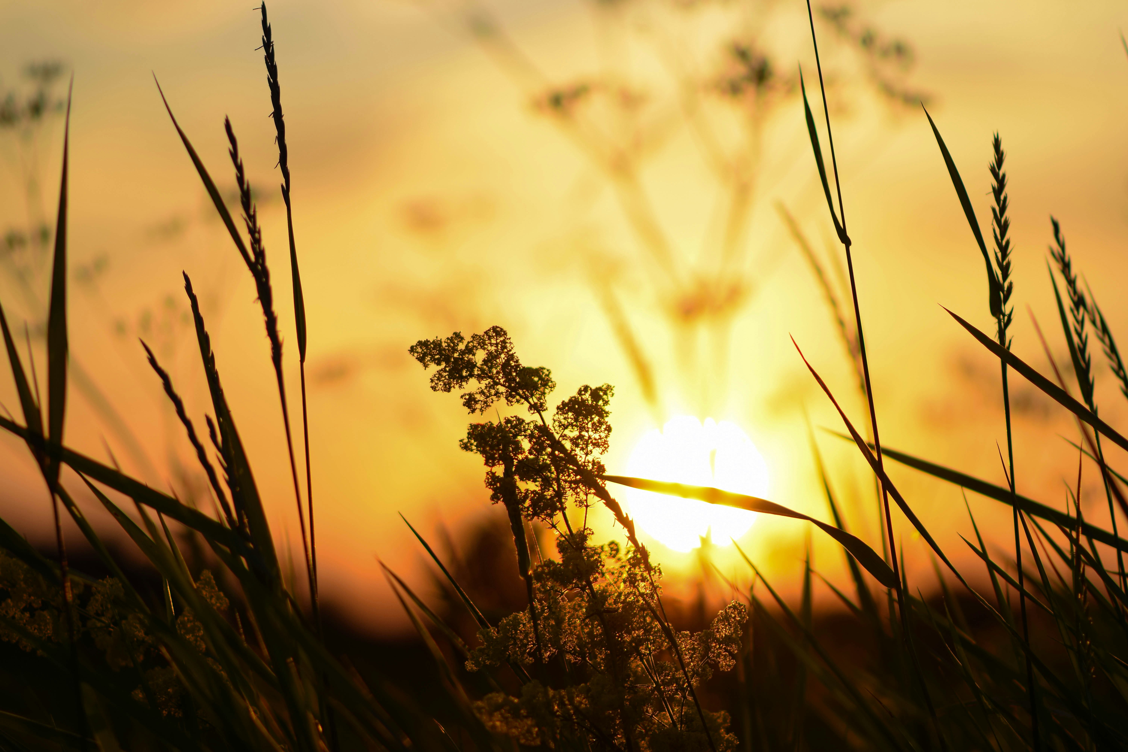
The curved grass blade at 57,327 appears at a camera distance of 361 mm.
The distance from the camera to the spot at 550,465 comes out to 462 mm.
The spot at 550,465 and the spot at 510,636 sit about 89 mm from each other.
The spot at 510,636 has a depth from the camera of 464 mm.
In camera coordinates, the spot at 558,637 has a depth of 458 mm.
